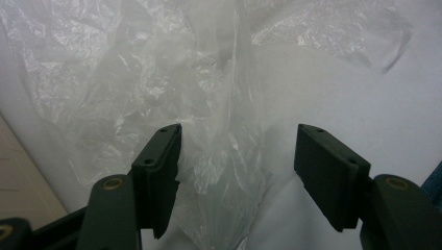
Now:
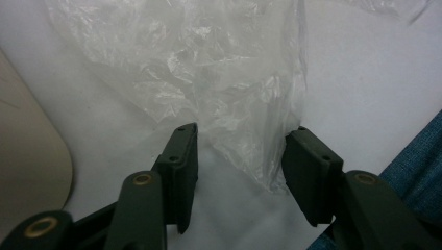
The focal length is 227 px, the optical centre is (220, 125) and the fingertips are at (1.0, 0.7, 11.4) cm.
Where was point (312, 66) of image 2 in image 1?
[308, 110]
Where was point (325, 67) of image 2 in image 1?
[323, 110]
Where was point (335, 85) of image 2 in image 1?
[334, 129]
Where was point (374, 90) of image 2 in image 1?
[377, 131]
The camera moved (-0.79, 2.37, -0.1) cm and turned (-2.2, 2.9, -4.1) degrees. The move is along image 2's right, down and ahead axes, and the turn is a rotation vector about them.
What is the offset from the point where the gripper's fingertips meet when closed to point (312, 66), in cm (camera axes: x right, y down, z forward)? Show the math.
Match in image 1: (308, 110)
Lens distortion: small
Corrected for the turn = (308, 110) rotated by (2.2, -2.9, 4.1) degrees = (296, 107)
Shift in y = 107 - 66 = 41 px
Pixels from centre = 107 - 125 = -18 px
Depth = (focal length * move down - pixels from centre * move ahead) / shift = (227 * 2.37 - (-18) * (-0.1)) / 41 = (537.99 - 1.8) / 41 = 536.19 / 41 = 13.1 cm
Right of the camera = (x - centre x) * depth / focal length = (312 - 220) * 13.1 / 227 = 5.3 cm
Down from the camera = (y - centre y) * depth / focal length = (66 - 125) * 13.1 / 227 = -3.4 cm
Offset = (right, down, depth) - fingertips = (5.3, -3.4, 13.1) - (1.0, 0.7, 11.4) = (4.3, -4.1, 1.7) cm
Between the fingers? no
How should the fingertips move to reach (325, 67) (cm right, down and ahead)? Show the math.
Match in image 1: (323, 110)
Lens distortion: small
Corrected for the turn = (323, 110) rotated by (2.2, -2.9, 4.1) degrees = (311, 109)
Shift in y = 109 - 67 = 42 px
Pixels from centre = 109 - 125 = -16 px
Depth = (focal length * move down - pixels from centre * move ahead) / shift = (227 * 2.37 - (-16) * (-0.1)) / 42 = (537.99 - 1.6) / 42 = 536.39 / 42 = 12.8 cm
Right of the camera = (x - centre x) * depth / focal length = (325 - 220) * 12.8 / 227 = 5.9 cm
Down from the camera = (y - centre y) * depth / focal length = (67 - 125) * 12.8 / 227 = -3.3 cm
Offset = (right, down, depth) - fingertips = (5.9, -3.3, 12.8) - (1.0, 0.7, 11.4) = (4.9, -4.0, 1.4) cm
Between the fingers? no
